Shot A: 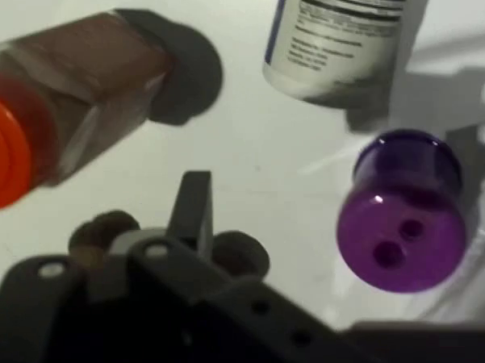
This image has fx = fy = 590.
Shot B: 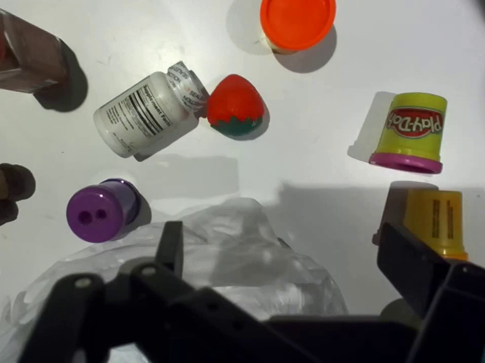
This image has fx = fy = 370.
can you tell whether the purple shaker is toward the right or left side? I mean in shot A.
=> Right.
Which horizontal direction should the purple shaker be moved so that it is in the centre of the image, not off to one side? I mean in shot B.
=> Right.
